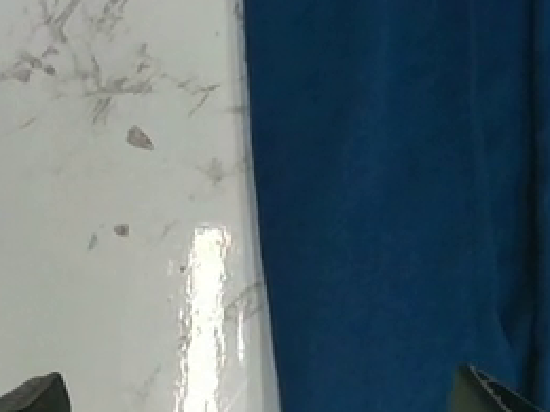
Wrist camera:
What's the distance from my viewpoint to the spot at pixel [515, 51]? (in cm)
About 35.6 cm.
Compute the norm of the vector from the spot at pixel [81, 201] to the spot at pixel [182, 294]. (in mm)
About 52 mm.
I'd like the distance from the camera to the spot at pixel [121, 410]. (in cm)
About 30.7 cm.
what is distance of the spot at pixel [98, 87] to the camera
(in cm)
About 29.8 cm.
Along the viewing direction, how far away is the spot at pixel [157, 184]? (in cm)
About 30.8 cm.
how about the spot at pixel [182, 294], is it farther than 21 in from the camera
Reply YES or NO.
NO.
